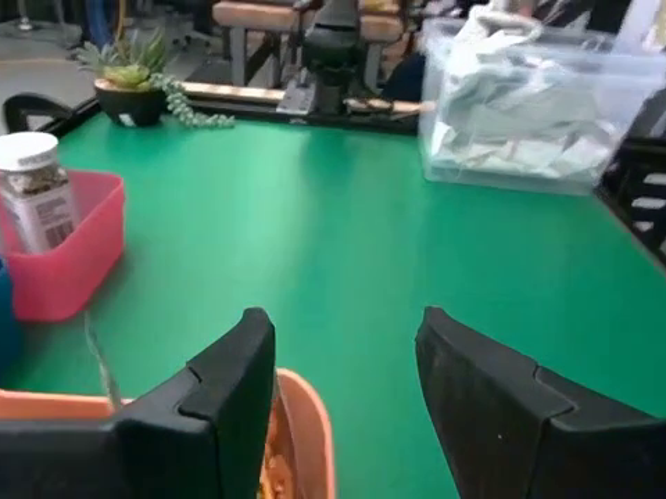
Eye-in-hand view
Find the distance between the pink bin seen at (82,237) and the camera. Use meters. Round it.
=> 0.33 meters
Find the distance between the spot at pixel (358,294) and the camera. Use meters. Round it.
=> 0.42 meters
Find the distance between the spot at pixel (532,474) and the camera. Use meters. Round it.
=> 0.06 meters
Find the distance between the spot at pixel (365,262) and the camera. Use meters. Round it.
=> 0.46 meters
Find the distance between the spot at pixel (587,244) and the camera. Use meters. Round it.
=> 0.53 meters
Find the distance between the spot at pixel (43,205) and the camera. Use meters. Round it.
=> 0.33 meters
